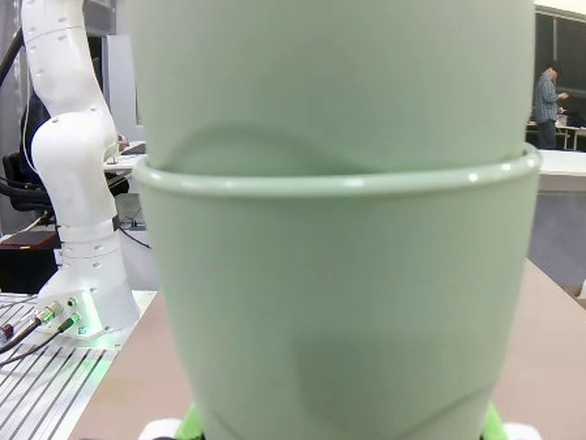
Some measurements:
Q: Work out how far the surface at x=39, y=45 is from the surface at x=401, y=253. A rough figure will do.
A: Approximately 786 millimetres.
Q: How big is the depth gap between the surface at x=574, y=311 and the surface at x=247, y=156? A rough figure will do.
A: Approximately 490 millimetres.
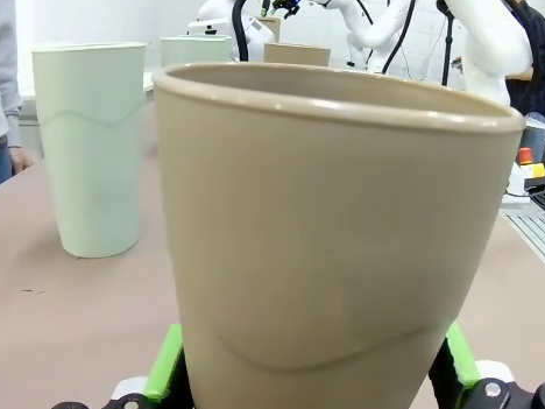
Q: Work out how far the surface at x=155, y=176 is from the surface at x=90, y=85. A rough figure will do.
A: Approximately 243 millimetres.
Q: How big is the depth gap between the surface at x=397, y=58 and the surface at x=155, y=176? A rough figure will do.
A: Approximately 2548 millimetres.
